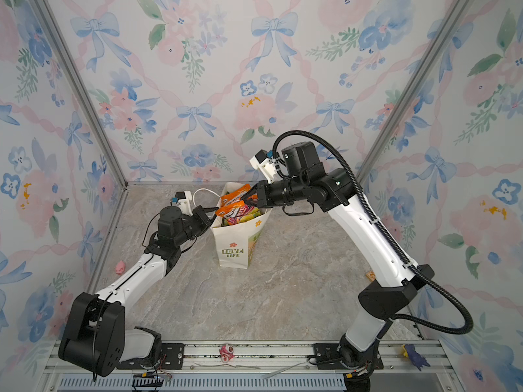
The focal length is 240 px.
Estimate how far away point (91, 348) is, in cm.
42.5
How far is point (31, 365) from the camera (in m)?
0.686
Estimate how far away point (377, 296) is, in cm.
47.1
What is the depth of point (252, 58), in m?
0.839
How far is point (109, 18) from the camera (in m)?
0.746
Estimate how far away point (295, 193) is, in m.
0.556
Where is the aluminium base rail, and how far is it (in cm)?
(258, 366), 74.0 cm
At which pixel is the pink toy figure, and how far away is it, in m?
(226, 351), 0.720 m
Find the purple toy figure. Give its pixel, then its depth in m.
(410, 351), 0.748 m
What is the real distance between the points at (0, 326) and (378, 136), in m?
1.413
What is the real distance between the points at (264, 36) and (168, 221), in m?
0.672
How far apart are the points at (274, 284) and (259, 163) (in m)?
0.499
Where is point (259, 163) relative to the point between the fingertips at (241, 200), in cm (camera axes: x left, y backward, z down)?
-4.3, 5.5, -9.1
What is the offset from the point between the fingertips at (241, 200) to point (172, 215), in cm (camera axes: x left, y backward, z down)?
18.3, 3.4, 4.0
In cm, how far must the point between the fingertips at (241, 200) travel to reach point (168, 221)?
20.3
